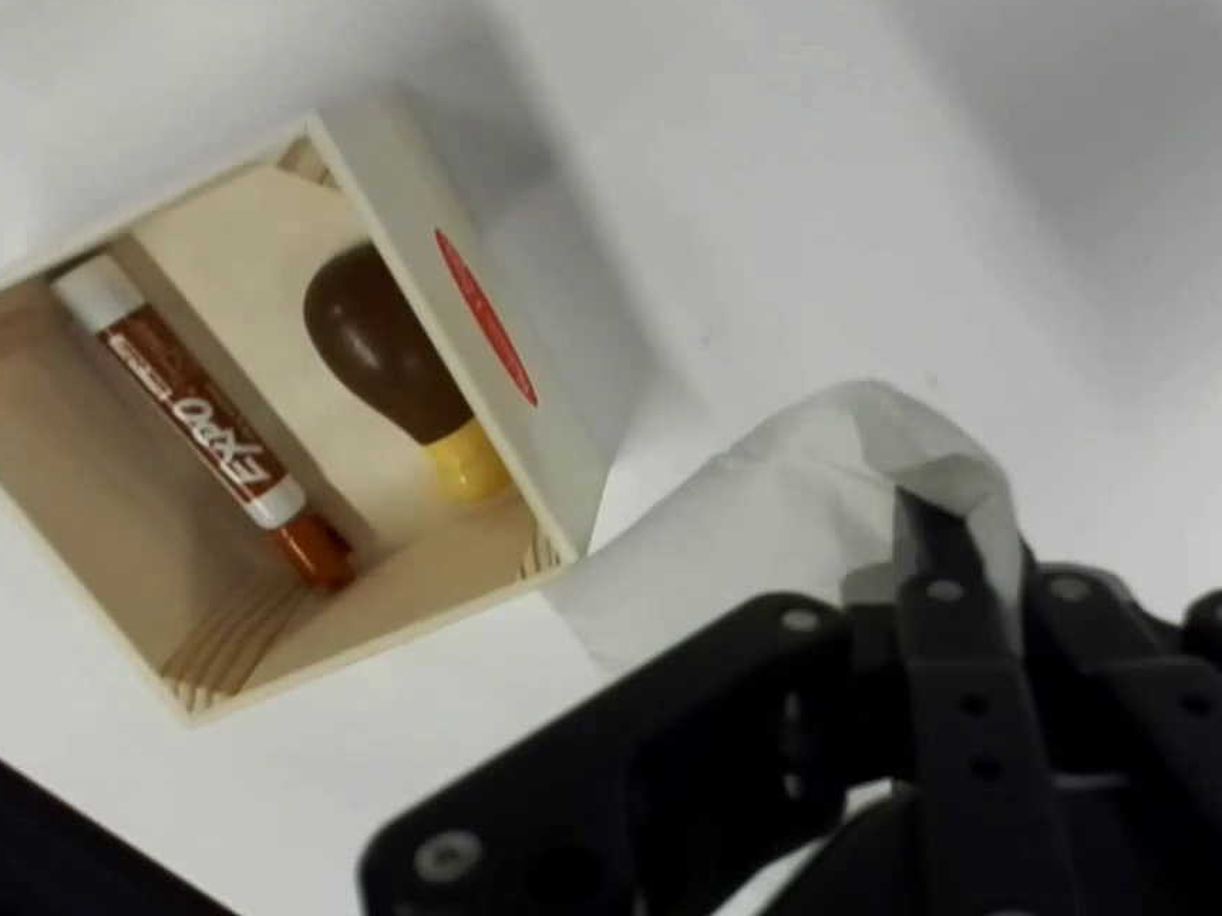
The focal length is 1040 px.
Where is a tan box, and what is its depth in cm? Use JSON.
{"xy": [226, 629], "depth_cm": 31.3}
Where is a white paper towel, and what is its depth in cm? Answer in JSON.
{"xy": [777, 519], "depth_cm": 16.5}
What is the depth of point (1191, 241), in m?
0.314
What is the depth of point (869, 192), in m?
0.307
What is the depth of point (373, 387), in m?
0.298
